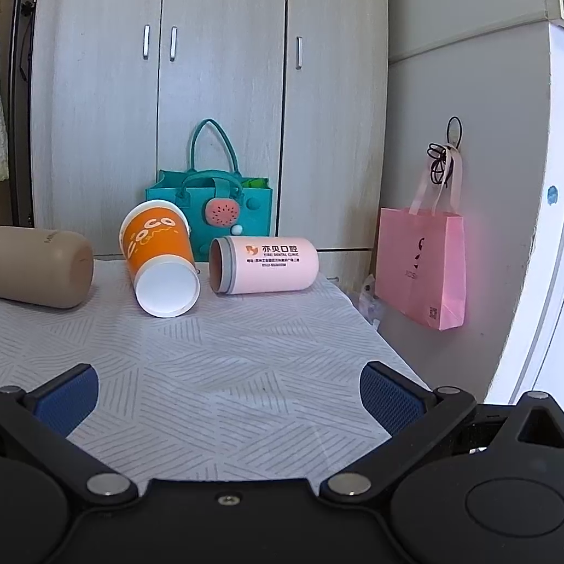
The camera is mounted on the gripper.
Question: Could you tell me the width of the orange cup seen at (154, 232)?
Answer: 6.5 centimeters

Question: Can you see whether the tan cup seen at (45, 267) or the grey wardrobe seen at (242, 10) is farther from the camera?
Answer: The grey wardrobe

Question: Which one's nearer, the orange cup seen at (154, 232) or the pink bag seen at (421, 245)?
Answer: The orange cup

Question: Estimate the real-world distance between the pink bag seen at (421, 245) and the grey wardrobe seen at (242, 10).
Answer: 80.0 centimeters

